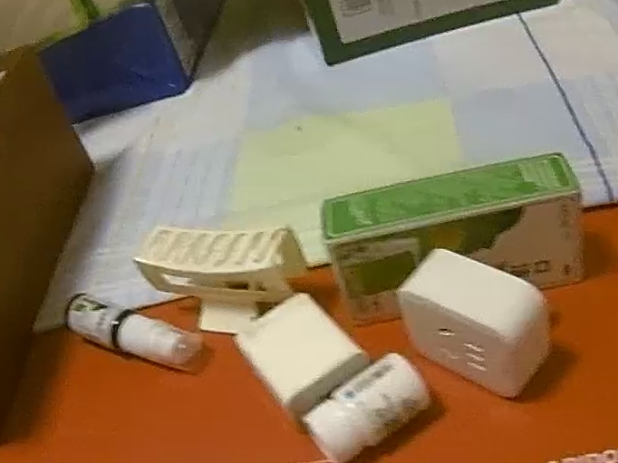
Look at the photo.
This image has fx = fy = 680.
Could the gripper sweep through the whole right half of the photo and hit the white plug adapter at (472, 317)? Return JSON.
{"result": "yes"}
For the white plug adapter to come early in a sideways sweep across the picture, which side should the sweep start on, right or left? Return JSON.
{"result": "right"}
